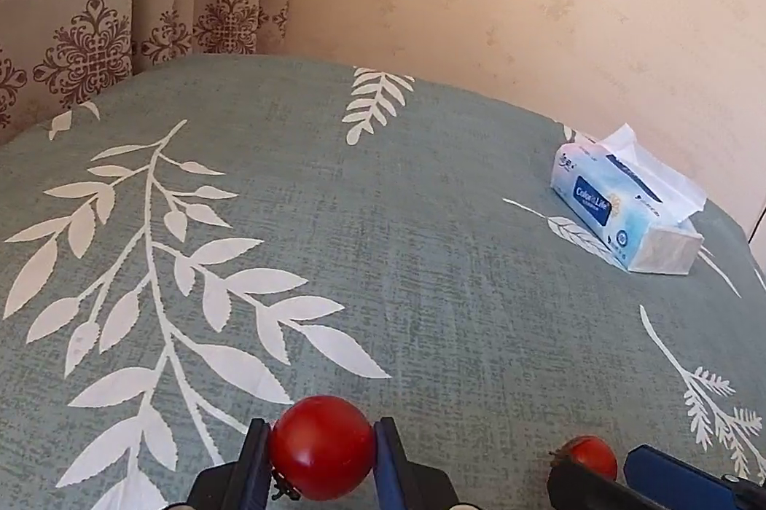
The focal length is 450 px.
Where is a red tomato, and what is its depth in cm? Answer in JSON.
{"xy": [320, 442], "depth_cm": 10.7}
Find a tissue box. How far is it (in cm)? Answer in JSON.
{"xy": [616, 202], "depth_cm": 27.4}
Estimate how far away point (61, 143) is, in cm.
28.3
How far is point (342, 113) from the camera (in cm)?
38.0
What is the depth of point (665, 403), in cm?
19.0
